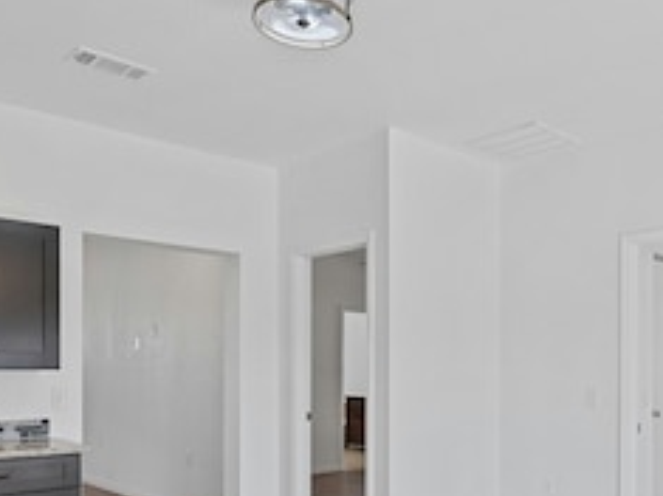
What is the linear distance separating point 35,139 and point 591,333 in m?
3.49

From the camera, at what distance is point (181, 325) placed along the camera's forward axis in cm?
666

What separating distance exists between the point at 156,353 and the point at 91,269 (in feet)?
4.22

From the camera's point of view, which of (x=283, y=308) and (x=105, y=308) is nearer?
(x=283, y=308)

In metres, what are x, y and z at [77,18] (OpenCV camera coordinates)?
(-1.01, -0.90, 3.41)

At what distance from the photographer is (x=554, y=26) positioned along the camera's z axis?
3178 millimetres

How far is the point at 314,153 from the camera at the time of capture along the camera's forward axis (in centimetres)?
517

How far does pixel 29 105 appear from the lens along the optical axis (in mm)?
4501

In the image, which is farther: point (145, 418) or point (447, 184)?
point (145, 418)

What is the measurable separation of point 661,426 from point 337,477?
4651 millimetres

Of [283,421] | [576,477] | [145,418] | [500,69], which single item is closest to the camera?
[500,69]

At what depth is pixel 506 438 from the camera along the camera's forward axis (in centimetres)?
487

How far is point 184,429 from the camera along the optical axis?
643cm

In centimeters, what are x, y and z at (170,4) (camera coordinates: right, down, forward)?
(-60, -93, 324)

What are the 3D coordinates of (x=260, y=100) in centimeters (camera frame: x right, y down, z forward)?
(-34, -75, 422)

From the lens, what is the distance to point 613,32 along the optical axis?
318 centimetres

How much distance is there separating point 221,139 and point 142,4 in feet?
5.63

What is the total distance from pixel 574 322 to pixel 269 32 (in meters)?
2.75

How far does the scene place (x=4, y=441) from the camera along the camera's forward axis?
4.12 metres

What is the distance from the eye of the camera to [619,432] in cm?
417

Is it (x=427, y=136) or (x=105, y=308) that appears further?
(x=105, y=308)

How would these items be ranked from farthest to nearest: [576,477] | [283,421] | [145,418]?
[145,418]
[283,421]
[576,477]

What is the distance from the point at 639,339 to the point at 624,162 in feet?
3.59
